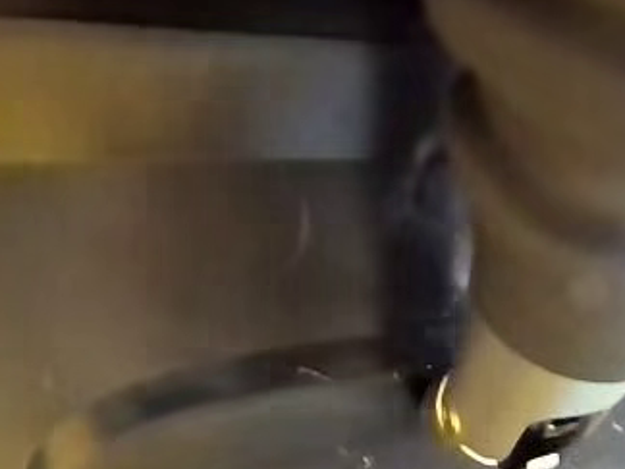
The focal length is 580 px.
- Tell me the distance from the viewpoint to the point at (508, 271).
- About 7.4 centimetres
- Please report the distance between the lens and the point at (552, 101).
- About 6.1 centimetres
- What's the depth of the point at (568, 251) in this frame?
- About 6.9 centimetres
